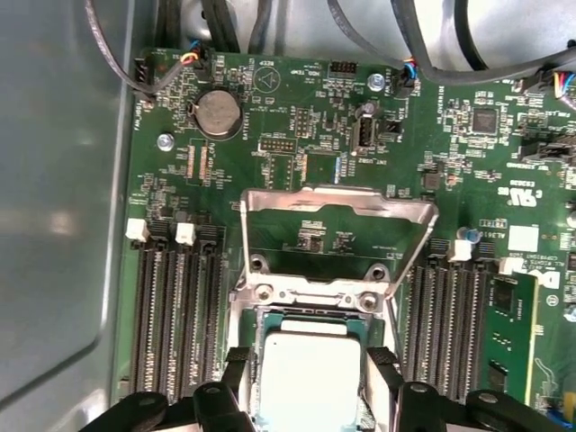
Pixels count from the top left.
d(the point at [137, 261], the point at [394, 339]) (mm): 122
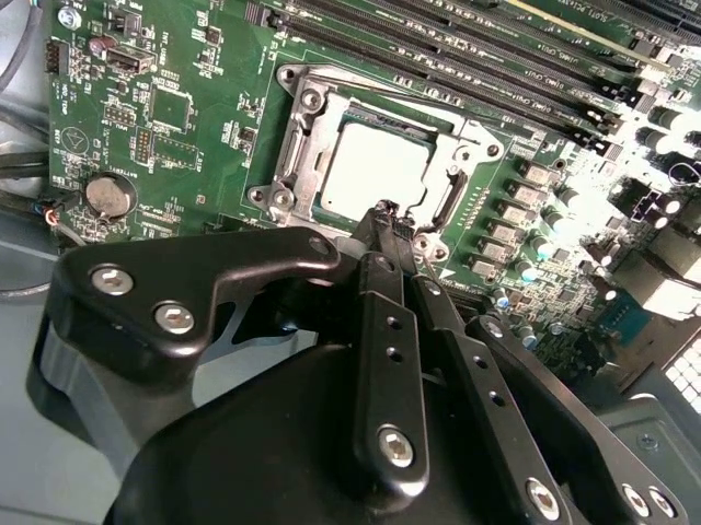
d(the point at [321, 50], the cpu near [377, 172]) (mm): 54
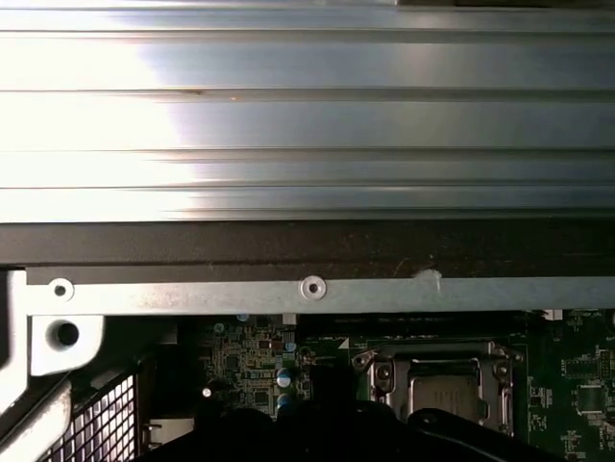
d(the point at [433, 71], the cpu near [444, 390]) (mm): 198
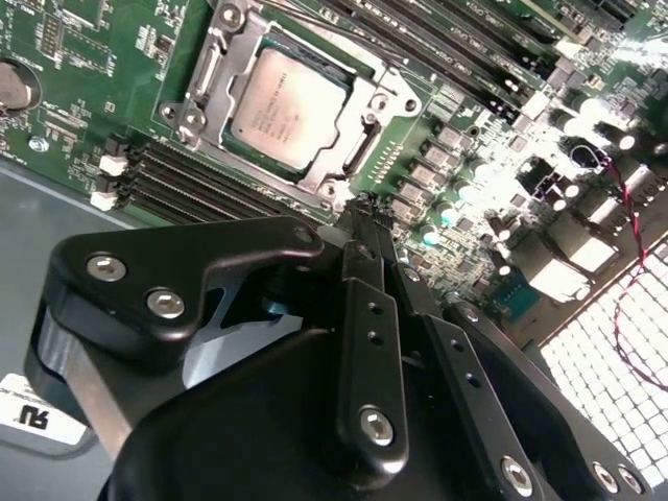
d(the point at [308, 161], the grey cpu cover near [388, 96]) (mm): 45
